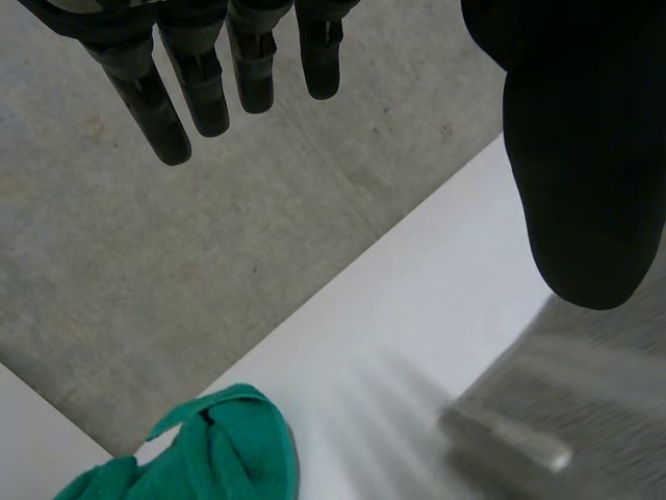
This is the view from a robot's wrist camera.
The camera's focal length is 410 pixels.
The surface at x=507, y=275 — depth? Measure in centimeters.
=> About 38.3 cm
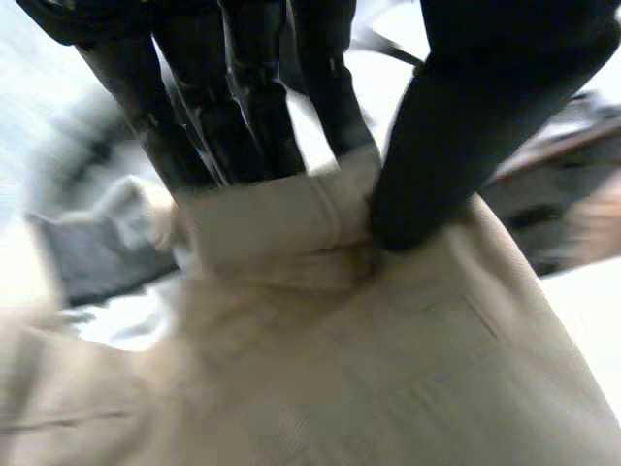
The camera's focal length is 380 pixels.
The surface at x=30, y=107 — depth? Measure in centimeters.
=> About 79.3 cm
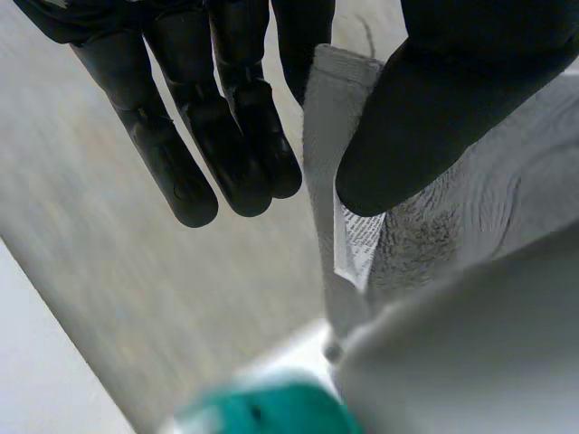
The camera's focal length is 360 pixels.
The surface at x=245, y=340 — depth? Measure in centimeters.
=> About 54.7 cm
